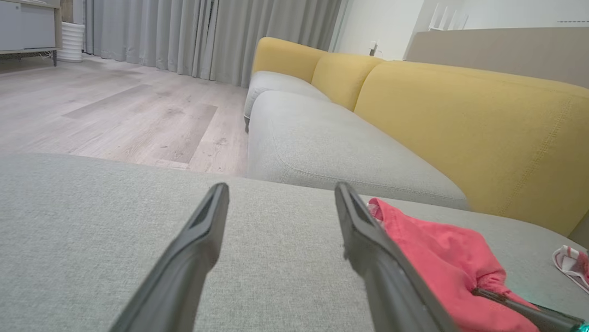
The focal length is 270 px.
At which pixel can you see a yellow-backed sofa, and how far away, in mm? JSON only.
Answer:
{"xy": [476, 120], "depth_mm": 818}

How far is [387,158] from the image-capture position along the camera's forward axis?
2.479ft

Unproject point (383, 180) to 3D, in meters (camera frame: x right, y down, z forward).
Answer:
(0.214, 0.035, 0.656)

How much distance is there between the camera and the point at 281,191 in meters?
0.402

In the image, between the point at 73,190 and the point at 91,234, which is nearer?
the point at 91,234

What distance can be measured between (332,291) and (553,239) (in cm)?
55.1

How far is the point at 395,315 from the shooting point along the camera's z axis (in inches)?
2.38

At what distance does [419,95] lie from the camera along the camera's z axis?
1.109 m

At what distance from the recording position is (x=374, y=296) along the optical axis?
70mm

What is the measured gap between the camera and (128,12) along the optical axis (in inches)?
115.90

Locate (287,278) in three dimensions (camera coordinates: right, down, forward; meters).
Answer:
(-0.007, 0.100, 0.235)

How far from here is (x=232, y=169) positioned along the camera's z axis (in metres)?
1.237

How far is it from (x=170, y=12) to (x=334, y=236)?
360.0 cm

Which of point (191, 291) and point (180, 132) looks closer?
point (191, 291)

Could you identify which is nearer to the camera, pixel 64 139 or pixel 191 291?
pixel 191 291

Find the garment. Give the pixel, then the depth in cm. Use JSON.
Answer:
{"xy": [444, 267], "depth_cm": 23.2}

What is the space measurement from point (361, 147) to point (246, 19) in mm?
3061

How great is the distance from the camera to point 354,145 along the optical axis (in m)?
0.773

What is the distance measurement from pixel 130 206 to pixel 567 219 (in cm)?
102.5
